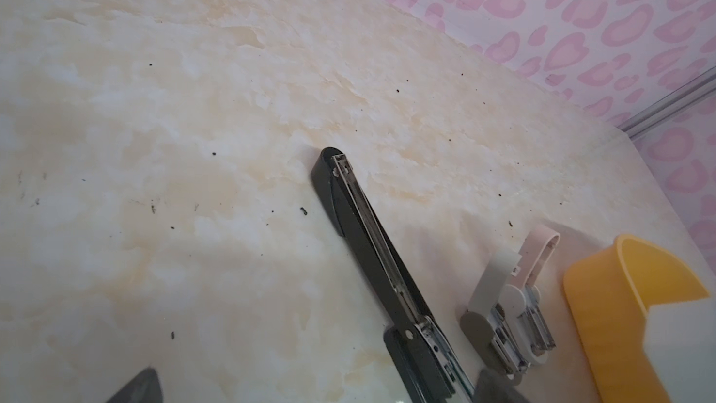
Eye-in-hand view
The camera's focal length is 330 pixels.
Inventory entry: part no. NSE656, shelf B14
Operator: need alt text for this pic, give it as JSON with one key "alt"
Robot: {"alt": "An open black stapler on a cream marbled surface, with a small pale metal-fitted item and a yellow container to its right"}
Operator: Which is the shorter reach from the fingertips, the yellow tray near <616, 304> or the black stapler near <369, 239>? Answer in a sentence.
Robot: Between the yellow tray near <616, 304> and the black stapler near <369, 239>, my fingertips are closest to the black stapler.
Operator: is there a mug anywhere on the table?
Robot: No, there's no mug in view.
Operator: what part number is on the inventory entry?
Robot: The part number is NSE656.
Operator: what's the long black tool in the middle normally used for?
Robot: Fastening sheets of paper together
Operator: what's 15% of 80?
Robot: 12
